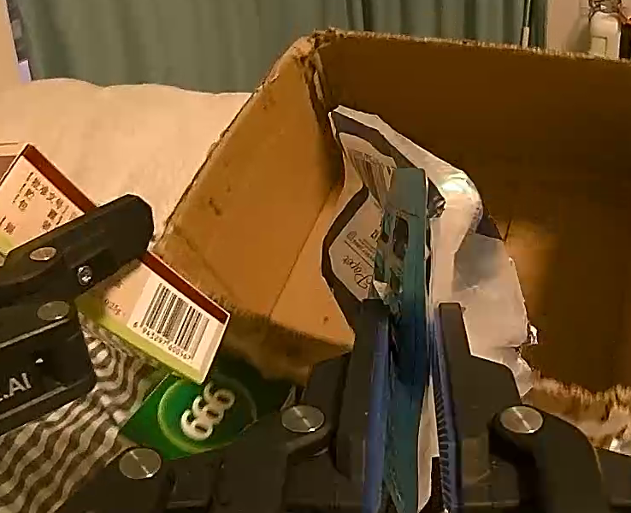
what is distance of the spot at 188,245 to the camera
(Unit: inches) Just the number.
13.0
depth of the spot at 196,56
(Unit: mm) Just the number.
1553
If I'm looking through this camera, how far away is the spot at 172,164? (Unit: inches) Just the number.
23.3
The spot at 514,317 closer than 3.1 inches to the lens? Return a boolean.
false
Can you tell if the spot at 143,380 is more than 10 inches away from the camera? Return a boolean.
true
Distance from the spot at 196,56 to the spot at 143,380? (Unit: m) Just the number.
1.384
